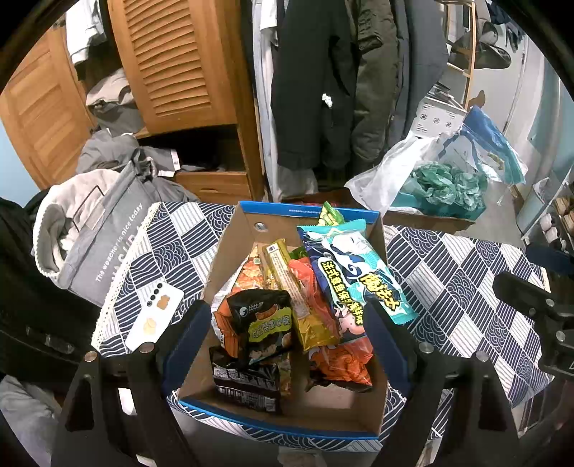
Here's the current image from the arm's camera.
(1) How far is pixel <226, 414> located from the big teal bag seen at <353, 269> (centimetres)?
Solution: about 21.5 cm
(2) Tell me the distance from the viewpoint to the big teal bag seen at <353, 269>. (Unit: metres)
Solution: about 0.237 m
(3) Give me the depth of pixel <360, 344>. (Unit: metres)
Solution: about 0.197 m
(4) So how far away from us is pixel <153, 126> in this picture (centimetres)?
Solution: about 62.6 cm
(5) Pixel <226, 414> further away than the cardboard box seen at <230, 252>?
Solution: no
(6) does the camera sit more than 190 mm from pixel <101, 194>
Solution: yes
